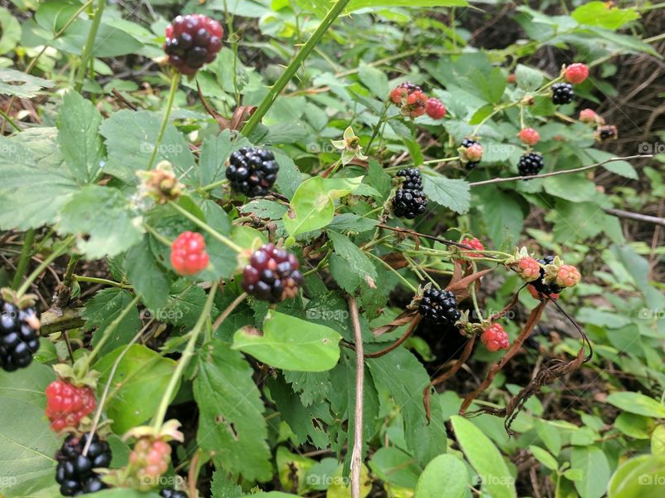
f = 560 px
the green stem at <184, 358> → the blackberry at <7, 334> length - 52 mm
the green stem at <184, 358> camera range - 172 mm
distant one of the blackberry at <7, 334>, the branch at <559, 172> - the branch
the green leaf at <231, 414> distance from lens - 178 mm
